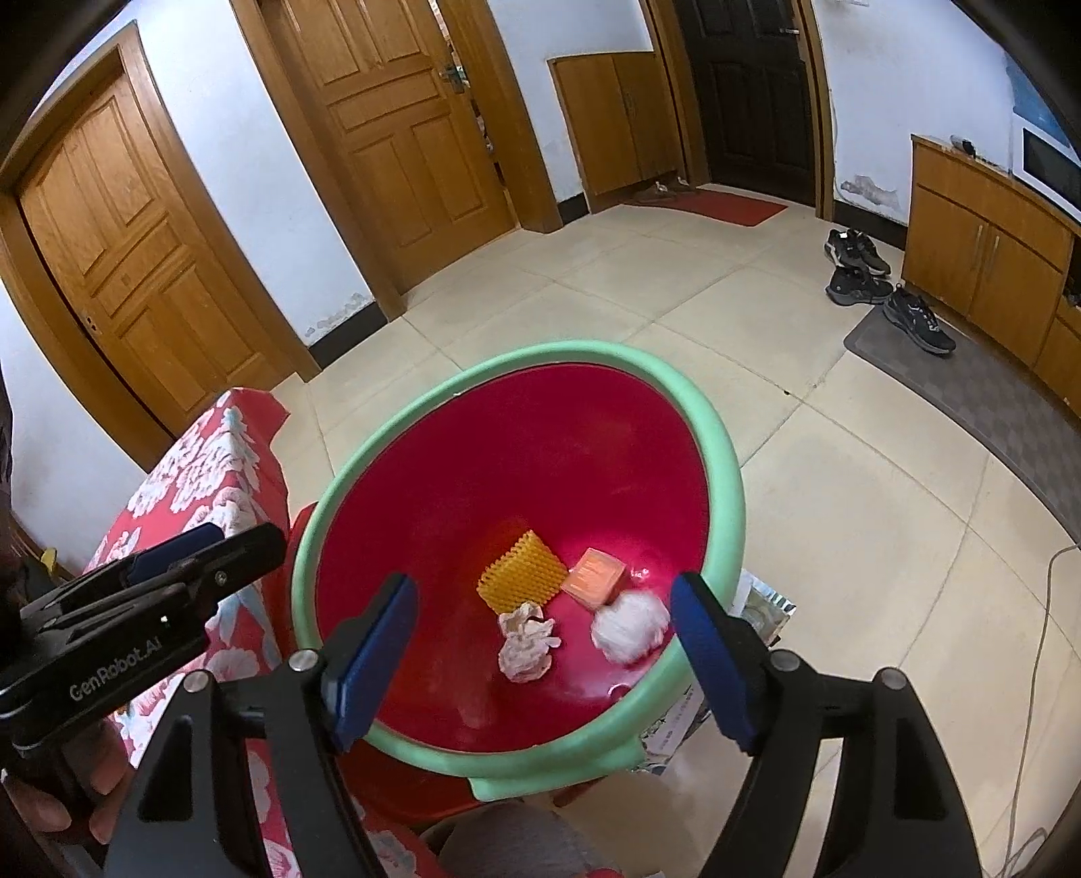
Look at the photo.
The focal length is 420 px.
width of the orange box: 4 cm
